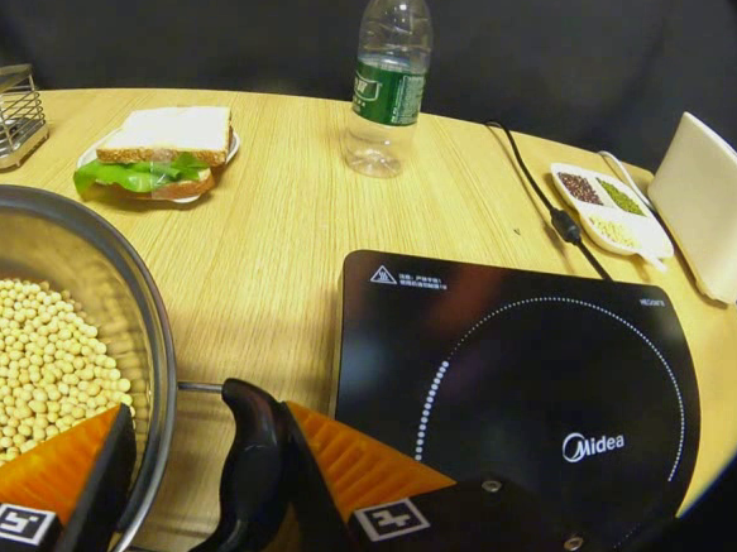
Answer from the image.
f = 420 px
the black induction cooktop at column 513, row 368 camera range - 7.5 in
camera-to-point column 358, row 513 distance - 3.1 in
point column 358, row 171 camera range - 14.9 in
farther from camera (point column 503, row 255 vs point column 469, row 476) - point column 503, row 255
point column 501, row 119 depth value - 23.7 in
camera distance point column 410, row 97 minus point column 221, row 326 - 3.7 in
